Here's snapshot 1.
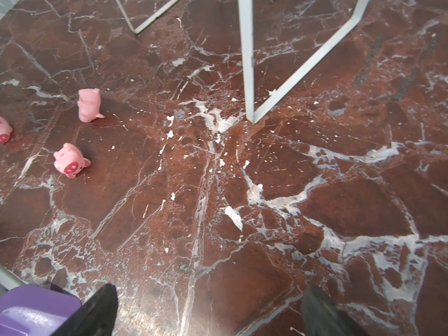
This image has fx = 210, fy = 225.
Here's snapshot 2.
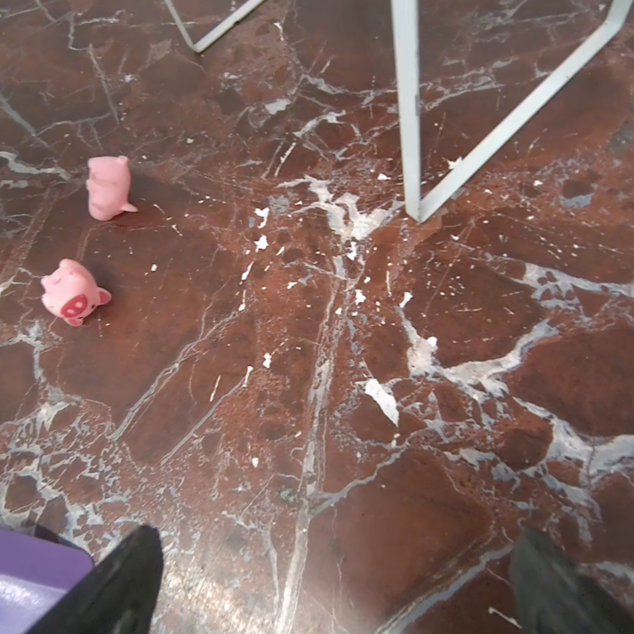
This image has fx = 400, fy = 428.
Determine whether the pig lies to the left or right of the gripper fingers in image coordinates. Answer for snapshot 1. Left
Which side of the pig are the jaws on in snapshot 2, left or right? Right
